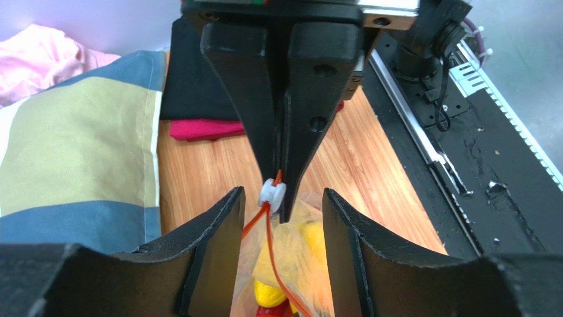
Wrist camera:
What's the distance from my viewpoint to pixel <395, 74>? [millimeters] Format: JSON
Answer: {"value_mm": 437}
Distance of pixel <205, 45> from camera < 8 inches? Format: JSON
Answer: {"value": true}
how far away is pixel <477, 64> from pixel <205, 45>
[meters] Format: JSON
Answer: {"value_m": 0.466}
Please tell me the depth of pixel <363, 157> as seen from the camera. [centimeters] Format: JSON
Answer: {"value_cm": 41.7}
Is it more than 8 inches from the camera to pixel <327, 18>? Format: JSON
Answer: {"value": false}
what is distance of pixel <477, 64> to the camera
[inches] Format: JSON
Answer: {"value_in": 16.6}
